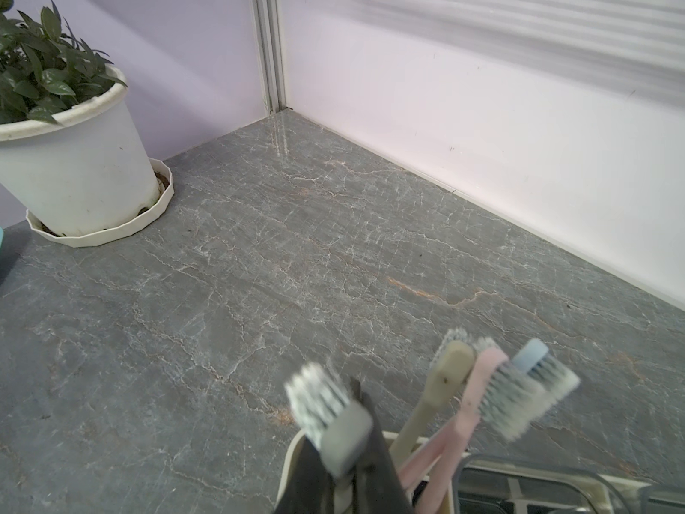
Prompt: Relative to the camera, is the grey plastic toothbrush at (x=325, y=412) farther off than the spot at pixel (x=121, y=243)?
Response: No

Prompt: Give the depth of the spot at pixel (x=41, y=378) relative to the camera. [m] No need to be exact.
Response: 0.25 m

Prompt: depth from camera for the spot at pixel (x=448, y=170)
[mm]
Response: 448 mm

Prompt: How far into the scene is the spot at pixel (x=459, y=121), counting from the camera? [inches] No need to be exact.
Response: 16 in

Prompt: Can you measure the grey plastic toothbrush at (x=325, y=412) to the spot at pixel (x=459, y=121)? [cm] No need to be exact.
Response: 42 cm

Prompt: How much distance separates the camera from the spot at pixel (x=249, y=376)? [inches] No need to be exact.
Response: 10 in

